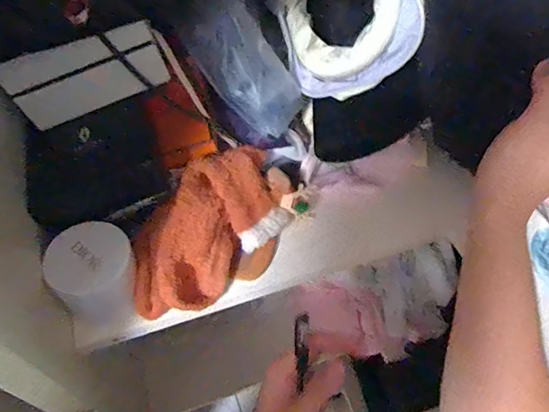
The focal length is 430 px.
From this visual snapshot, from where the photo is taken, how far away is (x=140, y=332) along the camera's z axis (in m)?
0.434

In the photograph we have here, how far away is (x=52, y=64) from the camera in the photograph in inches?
14.67

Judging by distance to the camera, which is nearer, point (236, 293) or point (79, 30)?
point (79, 30)

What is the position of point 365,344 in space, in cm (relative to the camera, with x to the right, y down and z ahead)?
(15.9, 24.3, 75.9)

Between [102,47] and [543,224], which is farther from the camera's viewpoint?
[543,224]

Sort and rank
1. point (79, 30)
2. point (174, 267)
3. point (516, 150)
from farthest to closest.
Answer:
point (174, 267) → point (79, 30) → point (516, 150)

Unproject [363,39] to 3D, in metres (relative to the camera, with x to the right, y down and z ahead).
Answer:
(0.096, -0.180, 0.467)

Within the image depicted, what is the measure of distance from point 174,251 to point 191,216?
1.39 inches

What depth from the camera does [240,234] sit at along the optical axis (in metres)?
0.443

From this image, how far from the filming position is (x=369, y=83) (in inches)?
19.12

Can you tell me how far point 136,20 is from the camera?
0.381 metres

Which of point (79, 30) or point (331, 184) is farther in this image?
point (331, 184)

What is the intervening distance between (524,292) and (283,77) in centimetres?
33.1

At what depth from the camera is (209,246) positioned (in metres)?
0.419

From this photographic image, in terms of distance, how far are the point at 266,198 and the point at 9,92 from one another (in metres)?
0.257

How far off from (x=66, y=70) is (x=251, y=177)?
0.197m

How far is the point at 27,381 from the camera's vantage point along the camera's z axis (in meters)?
0.409

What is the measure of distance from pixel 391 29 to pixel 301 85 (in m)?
0.122

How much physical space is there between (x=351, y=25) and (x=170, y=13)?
0.233m

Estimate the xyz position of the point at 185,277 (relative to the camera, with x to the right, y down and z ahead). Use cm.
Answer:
(-8.4, 6.7, 40.6)

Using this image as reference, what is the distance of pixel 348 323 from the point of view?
78.1cm

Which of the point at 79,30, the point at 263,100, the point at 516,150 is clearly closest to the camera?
the point at 516,150

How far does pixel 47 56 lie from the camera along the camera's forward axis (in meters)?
0.362
